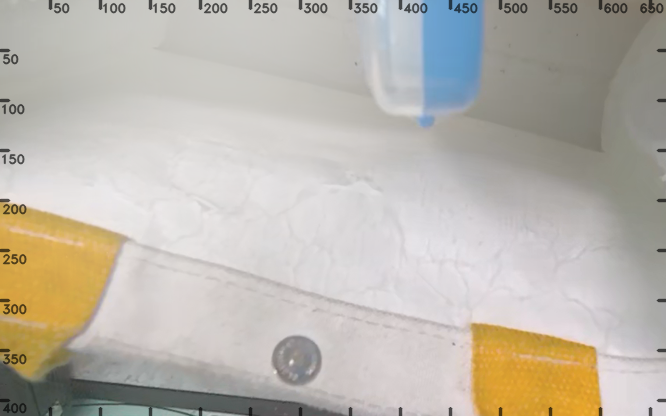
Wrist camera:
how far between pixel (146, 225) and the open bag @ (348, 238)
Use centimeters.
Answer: 5.7 cm
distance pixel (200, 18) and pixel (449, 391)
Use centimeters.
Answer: 24.1 cm
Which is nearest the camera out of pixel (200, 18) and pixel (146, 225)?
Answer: pixel (146, 225)
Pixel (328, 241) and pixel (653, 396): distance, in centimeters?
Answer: 10.4 cm
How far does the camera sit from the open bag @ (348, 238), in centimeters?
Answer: 16.5 cm
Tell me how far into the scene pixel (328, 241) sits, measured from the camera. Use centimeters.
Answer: 16.4 cm
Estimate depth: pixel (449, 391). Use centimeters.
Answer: 14.3 cm
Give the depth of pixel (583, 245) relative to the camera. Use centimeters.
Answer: 16.6 cm
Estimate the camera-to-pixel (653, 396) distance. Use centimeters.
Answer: 13.1 cm
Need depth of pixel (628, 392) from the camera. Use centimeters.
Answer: 13.4 cm
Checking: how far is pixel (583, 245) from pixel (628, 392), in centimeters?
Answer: 4.9 cm
